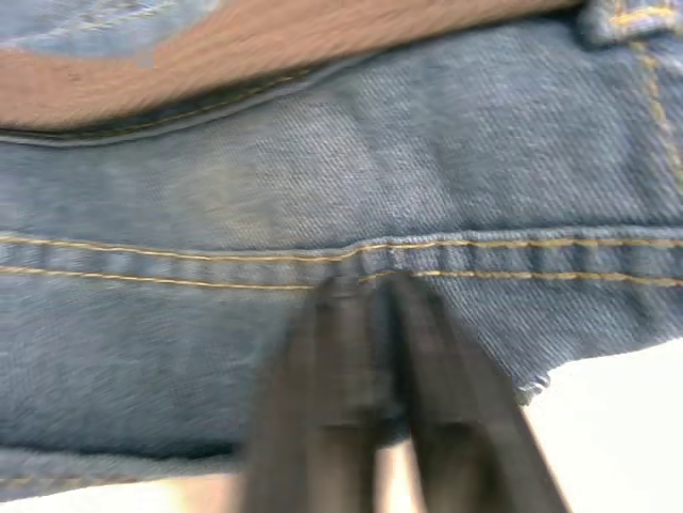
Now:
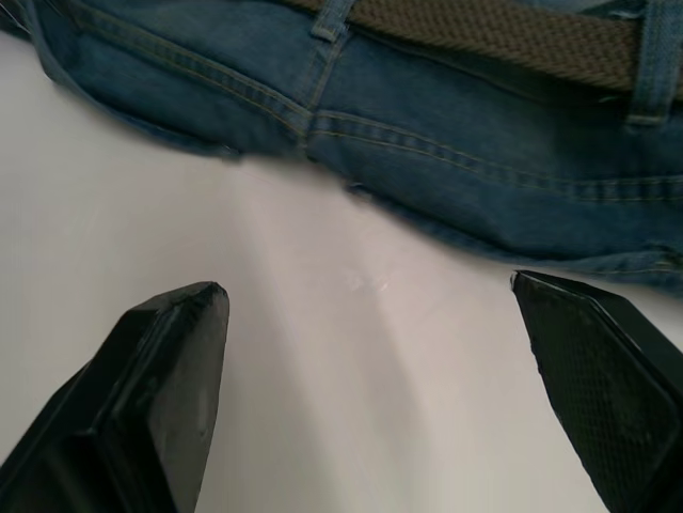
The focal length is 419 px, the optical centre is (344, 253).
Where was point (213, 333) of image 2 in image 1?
on the gripper
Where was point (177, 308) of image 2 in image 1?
on the gripper
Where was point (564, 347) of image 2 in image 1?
on the gripper
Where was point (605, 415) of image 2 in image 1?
on the gripper
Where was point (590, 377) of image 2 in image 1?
on the gripper
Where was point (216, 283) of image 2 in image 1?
on the gripper
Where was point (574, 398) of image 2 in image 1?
on the gripper
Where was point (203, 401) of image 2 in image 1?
on the gripper
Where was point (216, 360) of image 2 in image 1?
on the gripper
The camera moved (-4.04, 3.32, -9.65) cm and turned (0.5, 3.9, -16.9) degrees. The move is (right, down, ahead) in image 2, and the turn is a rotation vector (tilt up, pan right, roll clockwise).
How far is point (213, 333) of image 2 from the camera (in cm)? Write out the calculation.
Same point in image 1: it moves with the camera, so can't triangulate
Estimated depth ≈ 9.0 cm
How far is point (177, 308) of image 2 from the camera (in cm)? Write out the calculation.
Same point in image 1: it moves with the camera, so can't triangulate
Estimated depth ≈ 7.2 cm
